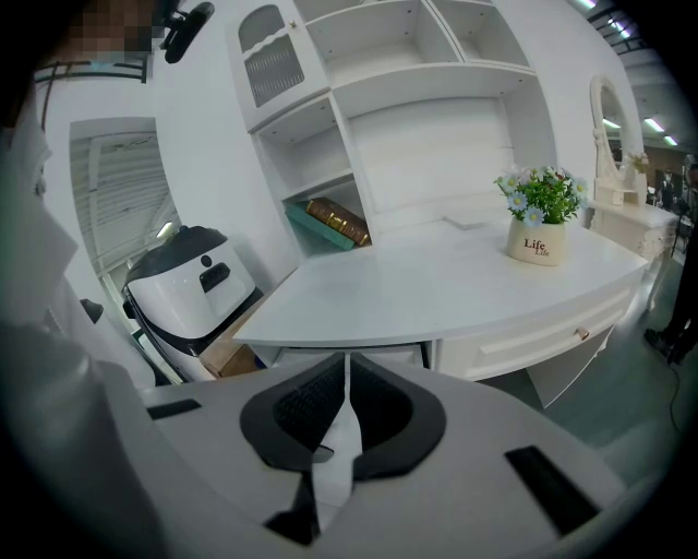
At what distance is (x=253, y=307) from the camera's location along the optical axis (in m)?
0.579

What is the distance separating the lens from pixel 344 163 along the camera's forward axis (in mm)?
613

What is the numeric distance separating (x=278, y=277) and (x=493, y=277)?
3.314 ft

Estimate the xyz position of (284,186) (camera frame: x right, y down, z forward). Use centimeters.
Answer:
(-23.6, -31.8, 52.2)

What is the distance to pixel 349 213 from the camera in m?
0.592

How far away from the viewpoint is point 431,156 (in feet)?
1.765

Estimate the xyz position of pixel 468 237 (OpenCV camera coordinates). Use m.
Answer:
(0.329, -0.107, 0.399)

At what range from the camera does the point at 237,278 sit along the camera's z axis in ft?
2.342

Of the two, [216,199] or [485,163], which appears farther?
[216,199]

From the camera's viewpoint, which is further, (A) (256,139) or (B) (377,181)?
(B) (377,181)

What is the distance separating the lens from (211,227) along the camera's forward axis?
2.975ft

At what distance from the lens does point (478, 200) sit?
56.6 cm

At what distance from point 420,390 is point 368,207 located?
47.7 cm

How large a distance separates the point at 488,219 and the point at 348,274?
504 mm

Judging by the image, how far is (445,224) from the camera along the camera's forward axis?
55.2 centimetres

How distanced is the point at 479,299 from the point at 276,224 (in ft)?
2.925

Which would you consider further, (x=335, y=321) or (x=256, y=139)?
(x=256, y=139)

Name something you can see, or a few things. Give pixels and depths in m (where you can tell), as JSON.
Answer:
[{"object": "book", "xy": [335, 222], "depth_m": 0.501}, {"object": "mirror", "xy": [611, 121]}, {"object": "white machine", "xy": [191, 285]}]
